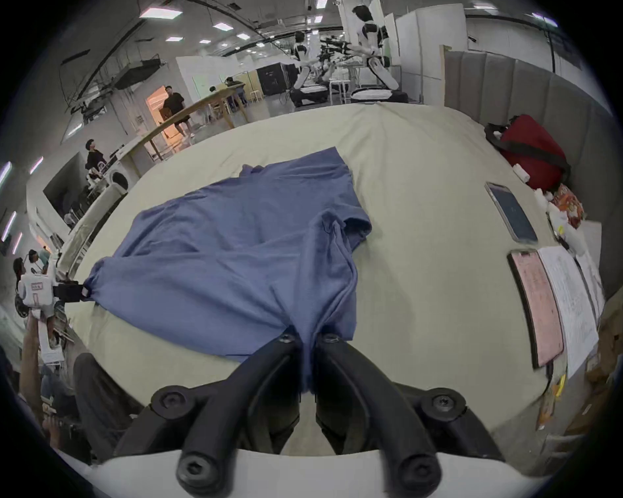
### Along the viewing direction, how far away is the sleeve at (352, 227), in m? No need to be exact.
0.22

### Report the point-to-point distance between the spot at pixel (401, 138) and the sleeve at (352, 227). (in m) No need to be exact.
0.35

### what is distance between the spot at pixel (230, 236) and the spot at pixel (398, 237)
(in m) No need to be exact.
0.22

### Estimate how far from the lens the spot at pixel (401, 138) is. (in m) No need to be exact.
0.39

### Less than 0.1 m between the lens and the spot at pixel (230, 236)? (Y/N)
N.

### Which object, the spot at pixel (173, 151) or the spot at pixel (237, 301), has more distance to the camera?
spot at pixel (173, 151)

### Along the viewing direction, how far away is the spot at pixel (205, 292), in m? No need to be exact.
0.19

